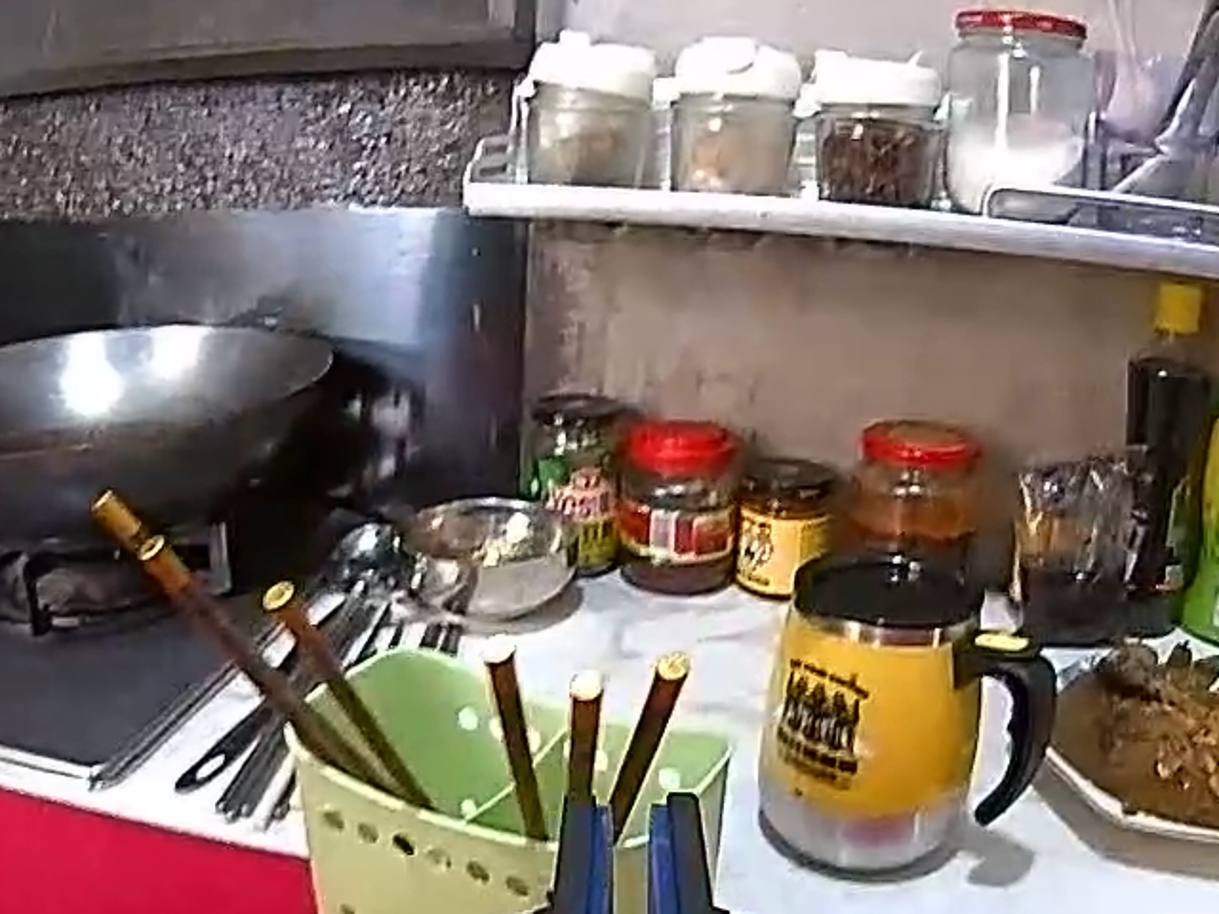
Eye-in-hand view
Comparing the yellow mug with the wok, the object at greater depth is the wok.
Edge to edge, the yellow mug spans 5.0 in.
